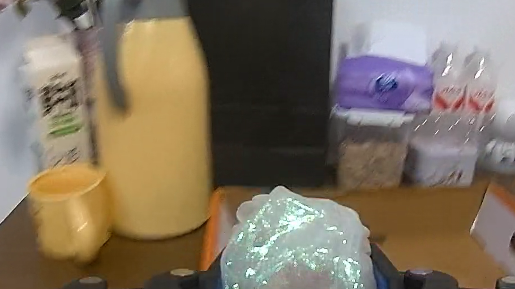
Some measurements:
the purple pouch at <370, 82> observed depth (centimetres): 57.3
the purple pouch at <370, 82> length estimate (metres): 0.134
